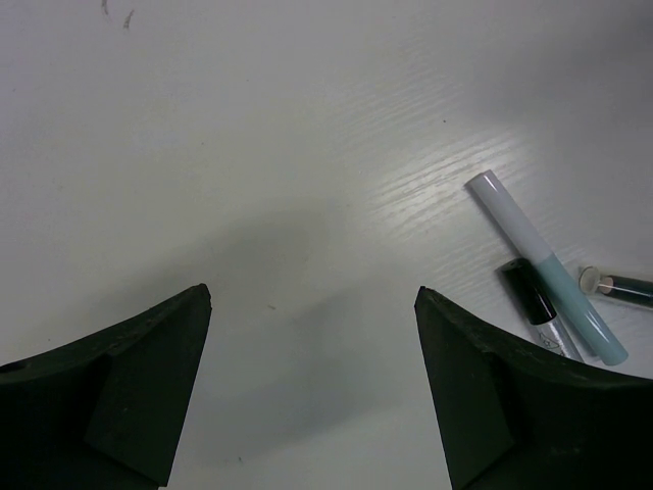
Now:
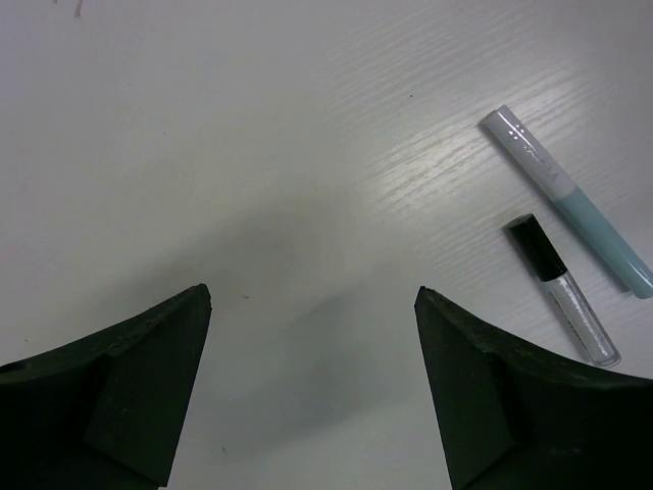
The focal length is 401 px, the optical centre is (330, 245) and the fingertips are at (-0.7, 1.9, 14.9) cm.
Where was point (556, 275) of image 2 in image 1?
[545, 319]
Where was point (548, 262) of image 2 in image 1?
[538, 307]
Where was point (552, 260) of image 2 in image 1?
[542, 305]
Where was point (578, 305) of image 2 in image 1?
[567, 349]
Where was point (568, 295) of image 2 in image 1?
[558, 339]
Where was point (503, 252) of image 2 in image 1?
[495, 291]
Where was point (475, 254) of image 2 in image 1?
[469, 290]
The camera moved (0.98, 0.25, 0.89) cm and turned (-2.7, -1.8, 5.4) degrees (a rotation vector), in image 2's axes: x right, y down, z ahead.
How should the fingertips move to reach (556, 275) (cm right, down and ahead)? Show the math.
In image 1: (545, 319)
Lens distortion: small
With the camera's turn undone = (545, 319) rotated by (2.7, 1.8, -5.4) degrees = (565, 279)
Parallax in x = 565 - 556 = 9 px, too small to triangulate
Estimated depth ≈ 20.5 cm
Right of the camera ≈ 11.7 cm
Down from the camera ≈ 1.5 cm
From the fingertips = (right, down, depth) - fingertips = (11.7, 1.5, 20.5) - (-0.7, 1.9, 14.9) = (12.4, -0.4, 5.6) cm
Would the fingertips close on that exact spot? no
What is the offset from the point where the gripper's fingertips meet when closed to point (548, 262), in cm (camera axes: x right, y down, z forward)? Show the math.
In image 1: (538, 307)
Lens distortion: small
With the camera's turn undone = (538, 307) rotated by (2.7, 1.8, -5.4) degrees = (557, 268)
Parallax in x = 557 - 548 = 9 px, too small to triangulate
Estimated depth ≈ 20.4 cm
Right of the camera = (x - centre x) · depth / focal length = (548 - 330) · 20.4 / 401 = 11.1 cm
Down from the camera = (y - centre y) · depth / focal length = (262 - 245) · 20.4 / 401 = 0.9 cm
From the fingertips = (right, down, depth) - fingertips = (11.1, 0.9, 20.4) - (-0.7, 1.9, 14.9) = (11.8, -1.0, 5.5) cm
Would the fingertips close on that exact spot? no
